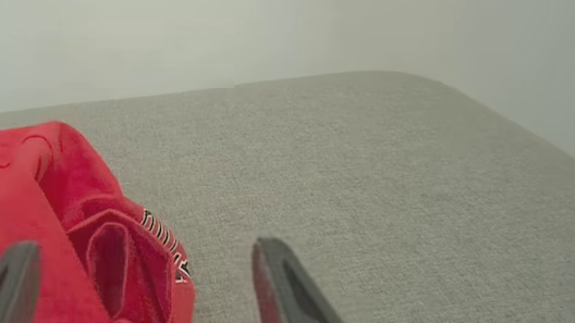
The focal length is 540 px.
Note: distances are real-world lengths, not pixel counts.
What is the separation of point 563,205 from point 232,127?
0.205 m

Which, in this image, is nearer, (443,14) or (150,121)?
(150,121)

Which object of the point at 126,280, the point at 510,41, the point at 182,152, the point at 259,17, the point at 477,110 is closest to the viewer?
the point at 126,280

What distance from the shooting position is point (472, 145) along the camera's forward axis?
40.0cm

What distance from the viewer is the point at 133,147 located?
35.0cm

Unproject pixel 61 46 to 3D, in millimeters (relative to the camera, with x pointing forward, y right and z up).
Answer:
(571, -244, 129)

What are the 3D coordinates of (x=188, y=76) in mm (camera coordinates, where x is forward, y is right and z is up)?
(629, -114, 98)

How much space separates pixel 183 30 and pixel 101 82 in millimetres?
107

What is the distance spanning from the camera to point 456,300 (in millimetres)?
250

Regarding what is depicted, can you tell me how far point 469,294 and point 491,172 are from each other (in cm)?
12.7

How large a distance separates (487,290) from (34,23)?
19.95 inches

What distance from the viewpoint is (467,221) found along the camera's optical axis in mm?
307

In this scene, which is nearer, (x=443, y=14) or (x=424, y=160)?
(x=424, y=160)

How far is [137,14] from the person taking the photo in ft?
1.921

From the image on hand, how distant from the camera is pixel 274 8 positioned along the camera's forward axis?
63.2 cm

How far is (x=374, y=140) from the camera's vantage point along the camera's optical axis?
0.388 m

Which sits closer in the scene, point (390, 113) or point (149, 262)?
point (149, 262)

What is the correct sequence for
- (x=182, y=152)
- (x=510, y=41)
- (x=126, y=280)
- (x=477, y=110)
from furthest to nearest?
(x=510, y=41) → (x=477, y=110) → (x=182, y=152) → (x=126, y=280)

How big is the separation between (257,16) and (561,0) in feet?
1.196

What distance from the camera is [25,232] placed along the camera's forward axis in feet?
0.542

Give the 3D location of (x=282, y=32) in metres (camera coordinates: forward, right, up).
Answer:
(0.646, -0.009, 0.145)

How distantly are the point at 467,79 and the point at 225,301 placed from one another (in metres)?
0.588

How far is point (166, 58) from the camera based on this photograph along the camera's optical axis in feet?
2.011
